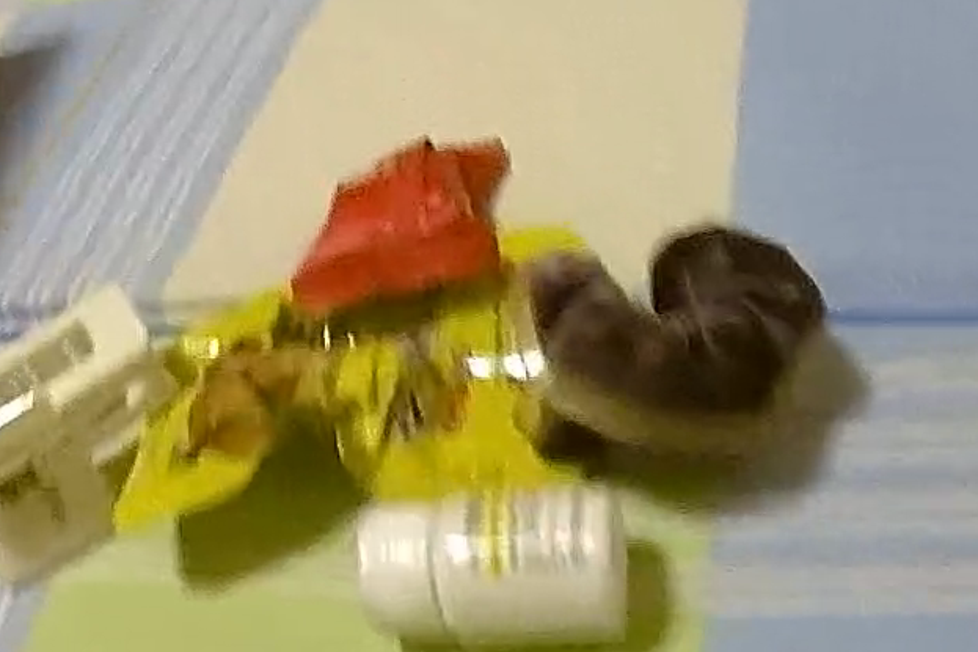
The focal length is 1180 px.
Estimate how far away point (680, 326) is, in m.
0.22
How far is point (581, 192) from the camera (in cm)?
30.0
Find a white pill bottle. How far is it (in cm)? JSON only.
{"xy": [512, 569], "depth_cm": 20.6}
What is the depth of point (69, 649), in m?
0.24
